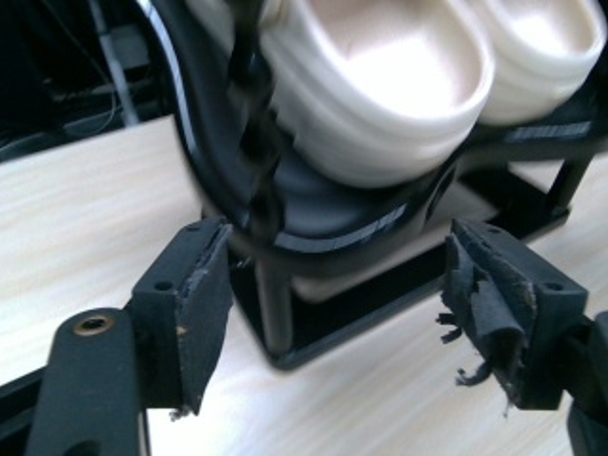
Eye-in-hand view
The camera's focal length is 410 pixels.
**i need the depth for the cream slippers near [396, 76]
A. 83 mm
B. 294 mm
C. 193 mm
D. 127 mm**
C.

**I want to know how far the surface at [109, 143] is from the camera.
A. 1339 mm
B. 773 mm
C. 2322 mm
D. 446 mm**
D.

**Is the surface at [561, 331] less than 200 mm from the camera?
A. No
B. Yes**
B.

**Which one is less deep in the scene, the surface at [500, 156] or the surface at [487, 44]?
A. the surface at [500, 156]
B. the surface at [487, 44]**
B.

**From where this photo was taken, how far away is the surface at [225, 94]?
A. 215 mm
B. 441 mm**
A.

**The surface at [274, 272] — depth?
A. 190 mm
B. 415 mm**
A.

**Given 550 mm, is the surface at [295, 417] nearer the camera than that?
A. No
B. Yes**
B.

